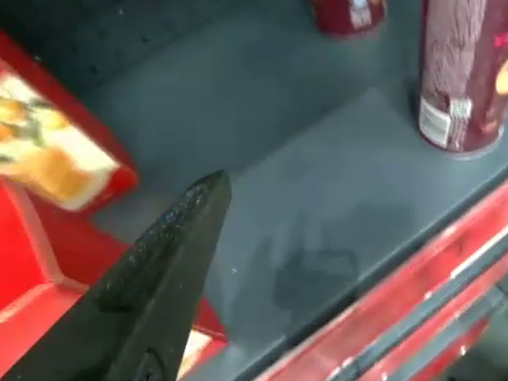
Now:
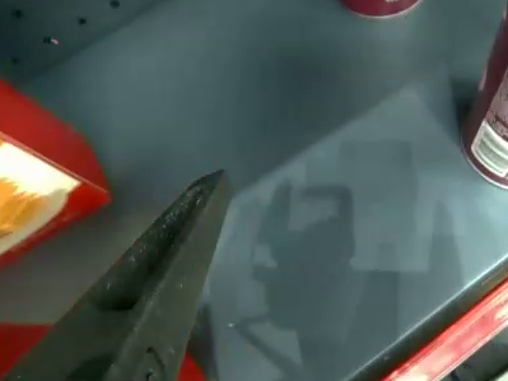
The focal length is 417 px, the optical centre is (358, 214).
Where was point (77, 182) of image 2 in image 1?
[115, 164]
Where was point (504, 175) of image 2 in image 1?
[446, 143]
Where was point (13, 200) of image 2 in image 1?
[71, 174]
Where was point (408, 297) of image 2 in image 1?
[374, 240]
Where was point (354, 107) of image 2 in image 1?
[330, 105]
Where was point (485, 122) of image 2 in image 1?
[423, 100]
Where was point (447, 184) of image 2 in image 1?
[403, 156]
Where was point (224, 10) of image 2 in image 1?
[229, 41]
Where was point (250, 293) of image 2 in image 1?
[249, 244]
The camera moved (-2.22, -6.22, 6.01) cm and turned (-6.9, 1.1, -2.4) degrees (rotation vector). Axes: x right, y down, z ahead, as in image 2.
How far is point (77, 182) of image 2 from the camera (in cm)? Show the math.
In image 1: (115, 164)
Lens distortion: small
Without the rotation = (115, 164) rotated by (6.9, -1.1, 2.4) degrees = (102, 100)
Parallax in y = 100 - 182 = -82 px
Pixels from centre = 100 - 214 = -114 px
Depth = (focal length * move down - pixels from centre * move ahead) / parallax = (417 * (-6.22) - (-114) * 6.01) / (-82) = (-2593.74 - (-685.14)) / (-82) = -1908.6 / (-82) = 23.3 cm
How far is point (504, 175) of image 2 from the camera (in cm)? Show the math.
In image 1: (446, 143)
Lens distortion: small
Without the rotation = (446, 143) rotated by (6.9, -1.1, 2.4) degrees = (444, 94)
Parallax in y = 94 - 175 = -81 px
Pixels from centre = 94 - 214 = -120 px
Depth = (focal length * move down - pixels from centre * move ahead) / parallax = (417 * (-6.22) - (-120) * 6.01) / (-81) = (-2593.74 - (-721.2)) / (-81) = -1872.54 / (-81) = 23.1 cm
